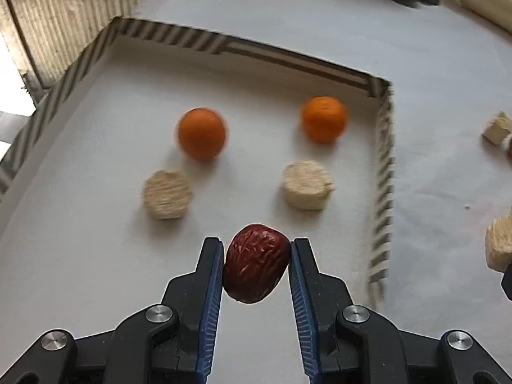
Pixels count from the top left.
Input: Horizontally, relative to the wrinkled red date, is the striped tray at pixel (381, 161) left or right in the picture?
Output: Right.
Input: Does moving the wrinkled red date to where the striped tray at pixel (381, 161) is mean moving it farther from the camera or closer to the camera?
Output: Farther.
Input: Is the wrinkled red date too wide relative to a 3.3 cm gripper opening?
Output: No.
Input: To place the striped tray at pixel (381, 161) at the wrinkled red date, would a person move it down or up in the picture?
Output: Down.
